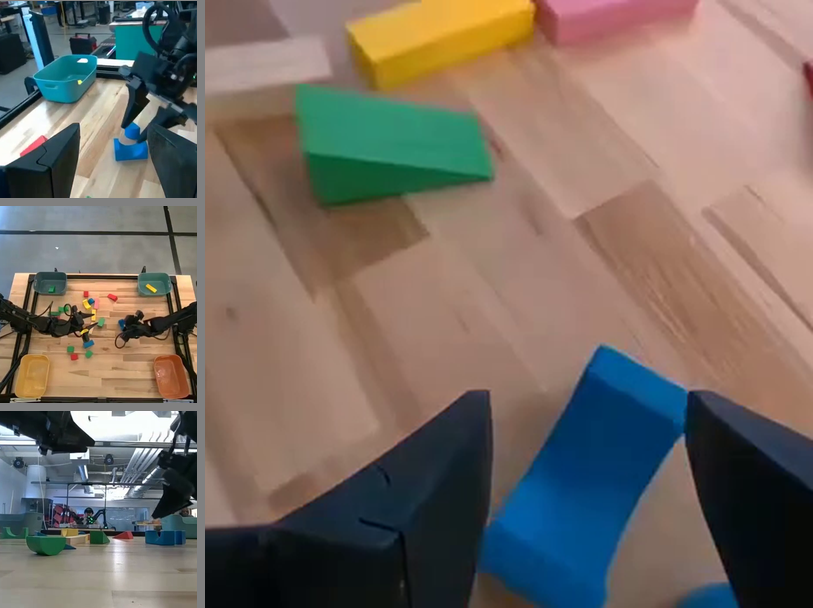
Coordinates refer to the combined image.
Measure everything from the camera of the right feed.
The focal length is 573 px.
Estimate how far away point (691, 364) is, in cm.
18.1
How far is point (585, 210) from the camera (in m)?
0.20
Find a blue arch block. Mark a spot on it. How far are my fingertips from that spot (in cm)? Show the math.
Where the fingertips would meet: pixel (599, 413), depth ≈ 10.9 cm
Blue arch block: pixel (583, 476), depth ≈ 14.9 cm
Ahead = object depth − fingertip depth = 14.9 − 10.9 = 4.0 cm
Right of the fingertips ≈ 0.0 cm
Down from the fingertips ≈ 2.3 cm
Straight-line distance = √(ahead² + right² + down²) = √(4.0² + 0.0² + 2.3²) = 4.6 cm
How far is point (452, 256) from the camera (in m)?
0.19
